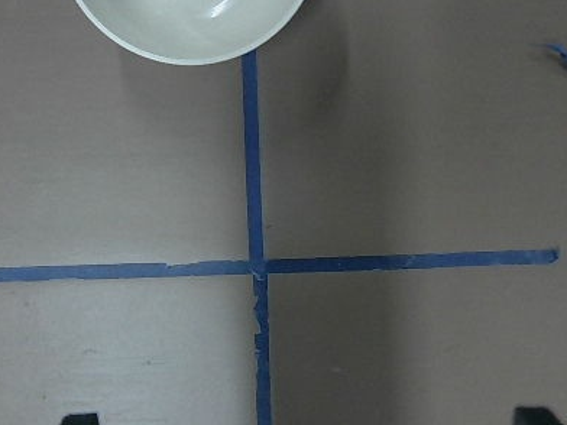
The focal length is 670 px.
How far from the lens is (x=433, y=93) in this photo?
459 millimetres

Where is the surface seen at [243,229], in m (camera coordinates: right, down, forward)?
(-0.027, 0.011, 0.461)

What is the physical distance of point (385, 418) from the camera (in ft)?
1.58

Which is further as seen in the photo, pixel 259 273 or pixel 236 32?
pixel 259 273

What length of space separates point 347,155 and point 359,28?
3.39 inches

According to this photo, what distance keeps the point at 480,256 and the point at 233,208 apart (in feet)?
0.57

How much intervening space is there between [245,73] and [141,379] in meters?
0.22

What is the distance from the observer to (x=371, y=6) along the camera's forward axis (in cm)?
45.0

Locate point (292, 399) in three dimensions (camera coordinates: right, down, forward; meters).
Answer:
(0.006, 0.131, 0.475)

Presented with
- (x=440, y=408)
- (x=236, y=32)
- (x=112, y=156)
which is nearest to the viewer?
(x=236, y=32)

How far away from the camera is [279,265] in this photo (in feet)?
1.52

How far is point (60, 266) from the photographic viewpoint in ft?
1.49

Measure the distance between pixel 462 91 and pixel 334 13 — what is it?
0.10 metres

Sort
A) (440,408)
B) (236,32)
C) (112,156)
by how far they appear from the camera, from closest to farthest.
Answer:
(236,32), (112,156), (440,408)

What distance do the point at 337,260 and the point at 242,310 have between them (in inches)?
2.92

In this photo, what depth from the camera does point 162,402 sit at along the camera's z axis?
0.47 metres

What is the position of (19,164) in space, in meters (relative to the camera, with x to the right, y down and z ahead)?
(-0.179, -0.033, 0.446)

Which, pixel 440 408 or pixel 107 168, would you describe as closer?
pixel 107 168

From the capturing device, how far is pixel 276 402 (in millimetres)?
475

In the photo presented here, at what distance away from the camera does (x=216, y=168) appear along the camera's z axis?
45.5 cm

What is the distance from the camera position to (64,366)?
46.2cm

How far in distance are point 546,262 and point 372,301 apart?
0.402ft

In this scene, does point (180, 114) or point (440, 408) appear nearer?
point (180, 114)
